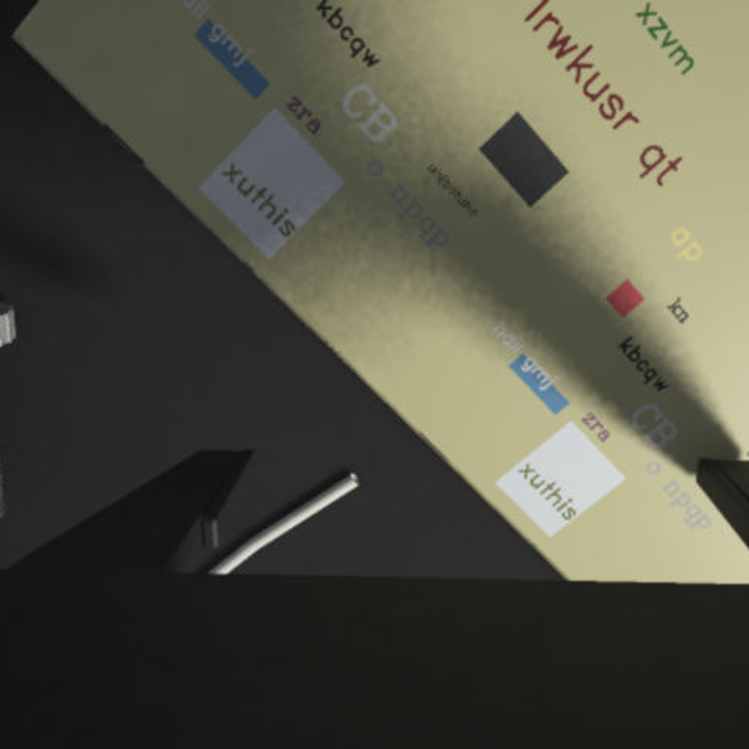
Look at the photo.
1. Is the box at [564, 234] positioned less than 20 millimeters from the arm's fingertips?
no
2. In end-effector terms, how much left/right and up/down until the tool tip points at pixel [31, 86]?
92 millimeters to the left, then 68 millimeters up
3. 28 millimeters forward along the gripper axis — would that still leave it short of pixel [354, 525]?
yes
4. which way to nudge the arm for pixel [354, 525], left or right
left
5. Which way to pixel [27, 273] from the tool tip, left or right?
left
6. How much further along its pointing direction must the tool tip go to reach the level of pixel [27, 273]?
41 millimeters
